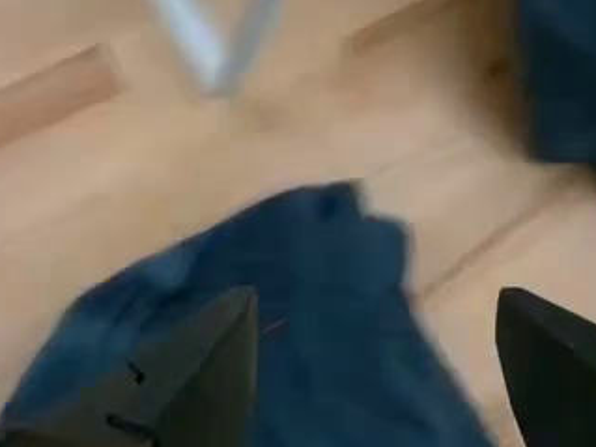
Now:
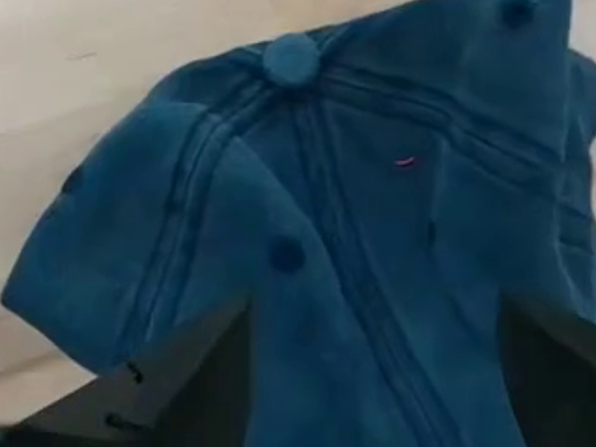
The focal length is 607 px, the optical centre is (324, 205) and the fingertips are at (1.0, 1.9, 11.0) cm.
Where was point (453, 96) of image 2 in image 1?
[295, 273]
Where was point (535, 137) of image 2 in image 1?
[361, 289]
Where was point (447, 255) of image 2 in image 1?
[322, 394]
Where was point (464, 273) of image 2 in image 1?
[338, 415]
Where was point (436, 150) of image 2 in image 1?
[290, 310]
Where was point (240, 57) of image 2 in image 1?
[129, 276]
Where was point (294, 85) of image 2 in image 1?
[177, 287]
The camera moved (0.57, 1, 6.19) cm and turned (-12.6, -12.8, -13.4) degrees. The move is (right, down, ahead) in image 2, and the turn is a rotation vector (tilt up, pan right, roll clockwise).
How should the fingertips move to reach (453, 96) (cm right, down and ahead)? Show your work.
In image 1: (295, 273)
Lens distortion: small
With the camera's turn undone = (295, 273) rotated by (12.6, 12.8, 13.4) degrees = (432, 147)
Disparity in y = 147 - 96 = 51 px
Pixels from centre = 147 - 205 = -58 px
Depth = (focal length * move down - pixels from centre * move ahead) / disparity = (607 * 1 - (-58) * 6.19) / 51 = (607 - (-359.02)) / 51 = 966.02 / 51 = 18.9 cm
Right of the camera = (x - centre x) * depth / focal length = (453 - 324) * 18.9 / 607 = 4.0 cm
Down from the camera = (y - centre y) * depth / focal length = (96 - 205) * 18.9 / 607 = -3.4 cm
From the fingertips = (right, down, depth) - fingertips = (4.0, -3.4, 18.9) - (1.0, 1.9, 11.0) = (3.0, -5.3, 7.9) cm
Between the fingers? no
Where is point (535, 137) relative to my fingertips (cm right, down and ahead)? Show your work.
In image 1: (361, 289)
Lens distortion: small
With the camera's turn undone = (361, 289) rotated by (12.6, 12.8, 13.4) degrees = (494, 179)
Disparity in y = 179 - 137 = 42 px
Pixels from centre = 179 - 205 = -26 px
Depth = (focal length * move down - pixels from centre * move ahead) / disparity = (607 * 1 - (-26) * 6.19) / 42 = (607 - (-160.94)) / 42 = 767.94 / 42 = 18.3 cm
Right of the camera = (x - centre x) * depth / focal length = (535 - 324) * 18.3 / 607 = 6.4 cm
Down from the camera = (y - centre y) * depth / focal length = (137 - 205) * 18.3 / 607 = -2.1 cm
From the fingertips = (right, down, depth) - fingertips = (6.4, -2.1, 18.3) - (1.0, 1.9, 11.0) = (5.4, -4.0, 7.3) cm
Between the fingers? no
